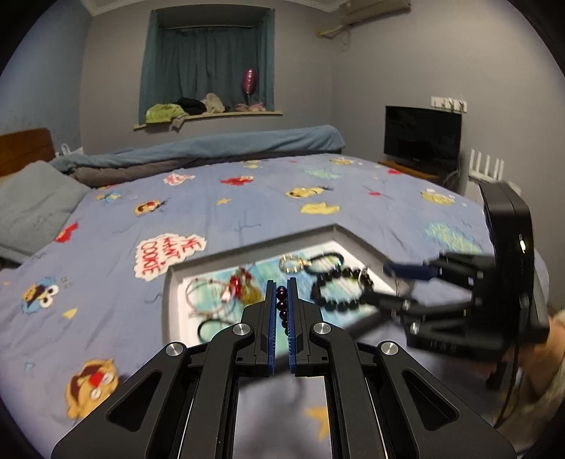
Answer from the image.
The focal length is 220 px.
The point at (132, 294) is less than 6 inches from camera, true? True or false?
False.
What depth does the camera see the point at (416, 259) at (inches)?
12.9 inches.
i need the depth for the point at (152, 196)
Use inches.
26.0 inches.
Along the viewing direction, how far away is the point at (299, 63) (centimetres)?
194.4 centimetres.
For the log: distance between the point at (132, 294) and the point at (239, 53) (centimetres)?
306.6 centimetres.
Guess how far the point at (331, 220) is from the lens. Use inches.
18.6 inches.
